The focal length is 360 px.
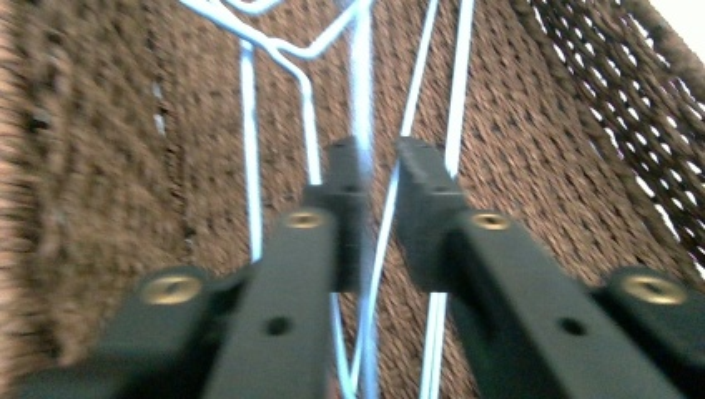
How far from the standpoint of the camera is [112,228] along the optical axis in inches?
4.25

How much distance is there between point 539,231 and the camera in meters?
0.20

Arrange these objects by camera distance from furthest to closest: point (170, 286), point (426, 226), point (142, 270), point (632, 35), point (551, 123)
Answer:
point (551, 123)
point (632, 35)
point (142, 270)
point (426, 226)
point (170, 286)

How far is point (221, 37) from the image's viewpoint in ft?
0.74

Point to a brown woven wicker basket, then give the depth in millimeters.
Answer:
[100,167], 112 millimeters

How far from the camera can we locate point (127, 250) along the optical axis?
0.11m

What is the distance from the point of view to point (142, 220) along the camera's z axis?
13.4 centimetres

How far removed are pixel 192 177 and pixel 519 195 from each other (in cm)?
18.0

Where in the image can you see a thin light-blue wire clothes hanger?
[308, 125]

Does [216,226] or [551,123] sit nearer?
[216,226]

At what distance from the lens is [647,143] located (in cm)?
19.2

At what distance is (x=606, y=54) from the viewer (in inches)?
7.84

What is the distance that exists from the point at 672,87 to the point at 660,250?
86 millimetres

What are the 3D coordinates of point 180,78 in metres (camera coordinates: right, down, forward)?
(-0.101, -0.071, 0.212)

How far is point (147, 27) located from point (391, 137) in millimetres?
165

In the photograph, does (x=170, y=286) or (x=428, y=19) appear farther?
(x=428, y=19)

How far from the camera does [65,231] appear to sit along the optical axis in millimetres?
84

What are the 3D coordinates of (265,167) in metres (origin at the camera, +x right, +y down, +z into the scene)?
(-0.047, -0.017, 0.197)

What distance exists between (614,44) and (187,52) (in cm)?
24.4
